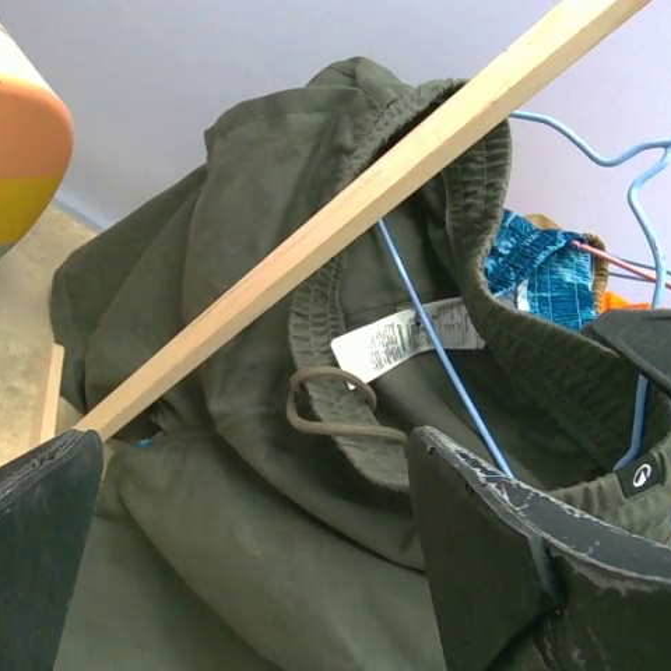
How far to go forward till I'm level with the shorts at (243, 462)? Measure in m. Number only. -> 0.130
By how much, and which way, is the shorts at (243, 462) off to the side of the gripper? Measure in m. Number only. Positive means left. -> 0.019
